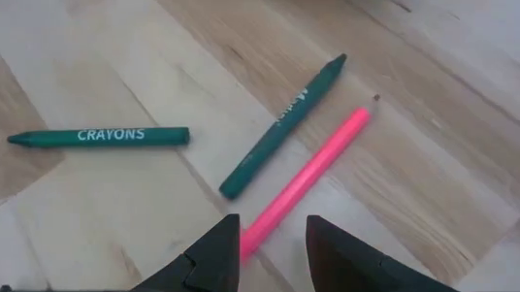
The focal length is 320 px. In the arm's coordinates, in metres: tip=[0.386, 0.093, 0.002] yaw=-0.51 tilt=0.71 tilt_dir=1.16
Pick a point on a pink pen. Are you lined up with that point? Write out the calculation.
Pink pen: at (291, 195)
Where the gripper would land if lowered straight down: (273, 234)
Error right in the image ≈ 0.007 m
Error up in the image ≈ 0.016 m
Image right, in the arm's axes = (cos(yaw), sin(yaw)) = (cos(-0.51), sin(-0.51)) = (0.873, -0.488)
Image up, in the arm's axes = (-sin(yaw), cos(yaw)) = (0.488, 0.873)
Move = error right × image right + error up × image up = 0.007 × (0.873, -0.488) + 0.016 × (0.488, 0.873) = (0.014, 0.011) m
Goal = tip + move = (0.386, 0.093) + (0.014, 0.011) = (0.400, 0.104) m
Distance to move = √(0.014² + 0.011²) = 0.018 m
Lined up (within 0.02 m)? 0.018 < 0.02, so yes
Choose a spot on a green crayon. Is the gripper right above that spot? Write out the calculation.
Green crayon: at (310, 96)
Where the gripper would land if lowered straight down: (273, 234)
Error right in the image ≈ 0.018 m
Error up in the image ≈ 0.062 m
Image right, in the arm's axes = (cos(yaw), sin(yaw)) = (cos(-0.51), sin(-0.51)) = (0.873, -0.488)
Image up, in the arm's axes = (-sin(yaw), cos(yaw)) = (0.488, 0.873)
Move = error right × image right + error up × image up = 0.018 × (0.873, -0.488) + 0.062 × (0.488, 0.873) = (0.046, 0.045) m
Goal = tip + move = (0.386, 0.093) + (0.046, 0.045) = (0.432, 0.138) m
Distance to move = √(0.046² + 0.045²) = 0.064 m
Lined up (within 0.02 m)? 0.064 ≥ 0.02, so no
